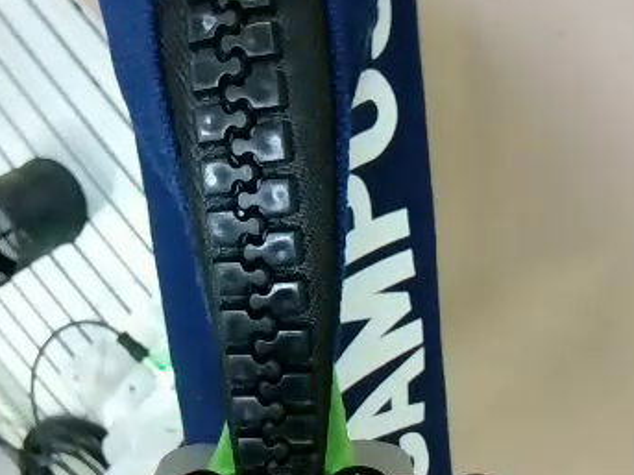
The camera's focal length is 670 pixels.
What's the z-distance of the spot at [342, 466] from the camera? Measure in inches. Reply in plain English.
Looking through the camera, the spot at [342, 466] is about 4 inches away.

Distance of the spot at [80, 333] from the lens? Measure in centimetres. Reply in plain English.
Relative to the camera, the spot at [80, 333] sits at a depth of 56 centimetres.

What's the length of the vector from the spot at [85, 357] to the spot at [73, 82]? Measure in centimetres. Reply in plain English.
The distance from the spot at [85, 357] to the spot at [73, 82] is 24 centimetres.

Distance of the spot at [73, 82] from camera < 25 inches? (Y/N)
Y

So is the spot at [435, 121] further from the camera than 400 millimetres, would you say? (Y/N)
N

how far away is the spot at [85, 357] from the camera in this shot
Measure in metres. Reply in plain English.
Relative to the camera, the spot at [85, 357] sits at a depth of 0.56 metres.

